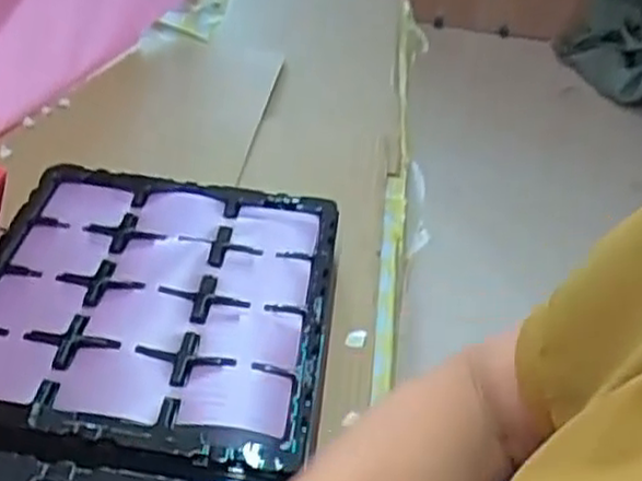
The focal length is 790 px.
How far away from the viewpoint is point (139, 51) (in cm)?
129.0

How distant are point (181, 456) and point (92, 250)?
271mm

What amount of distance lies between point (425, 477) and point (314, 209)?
0.521 m

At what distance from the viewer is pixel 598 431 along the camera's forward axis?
10.46 inches

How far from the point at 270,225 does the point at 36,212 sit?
0.250m

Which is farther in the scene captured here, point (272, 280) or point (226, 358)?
point (272, 280)

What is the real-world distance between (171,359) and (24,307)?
155 mm

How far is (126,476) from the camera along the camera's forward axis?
0.510 meters

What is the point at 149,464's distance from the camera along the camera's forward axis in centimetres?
60.2

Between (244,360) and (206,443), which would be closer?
(206,443)

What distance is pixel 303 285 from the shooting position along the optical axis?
774 millimetres

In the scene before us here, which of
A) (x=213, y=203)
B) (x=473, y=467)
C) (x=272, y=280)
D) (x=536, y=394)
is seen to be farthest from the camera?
(x=213, y=203)

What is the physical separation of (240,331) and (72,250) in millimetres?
204

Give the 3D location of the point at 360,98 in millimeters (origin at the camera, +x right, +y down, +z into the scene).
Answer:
(61, -223, 1261)

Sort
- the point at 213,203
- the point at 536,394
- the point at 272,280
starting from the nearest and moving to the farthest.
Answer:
the point at 536,394 → the point at 272,280 → the point at 213,203

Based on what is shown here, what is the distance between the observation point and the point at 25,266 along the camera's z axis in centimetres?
75.7

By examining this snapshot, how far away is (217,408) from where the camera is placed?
2.092 feet

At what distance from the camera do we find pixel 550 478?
0.274 metres

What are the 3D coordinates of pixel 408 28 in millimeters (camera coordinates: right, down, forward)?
(166, -406, 1543)

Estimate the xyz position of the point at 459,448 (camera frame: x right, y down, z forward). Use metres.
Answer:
(0.066, 0.101, 0.388)

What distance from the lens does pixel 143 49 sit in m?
1.351

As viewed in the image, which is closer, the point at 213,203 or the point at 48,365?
the point at 48,365

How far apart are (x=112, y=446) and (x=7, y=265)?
0.246 m
